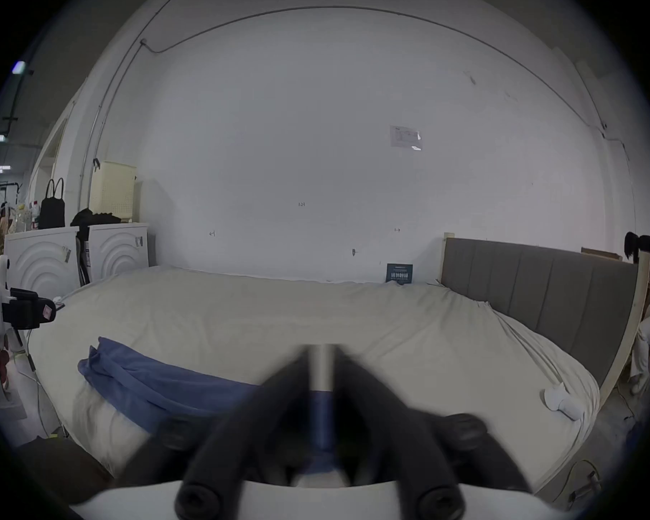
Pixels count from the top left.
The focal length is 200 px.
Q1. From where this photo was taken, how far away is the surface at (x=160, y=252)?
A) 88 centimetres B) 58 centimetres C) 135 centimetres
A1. C

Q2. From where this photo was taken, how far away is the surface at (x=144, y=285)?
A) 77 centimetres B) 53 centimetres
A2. A

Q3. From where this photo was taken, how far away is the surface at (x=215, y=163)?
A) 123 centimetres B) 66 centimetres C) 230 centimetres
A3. A

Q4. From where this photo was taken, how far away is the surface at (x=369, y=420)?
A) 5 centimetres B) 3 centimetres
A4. A

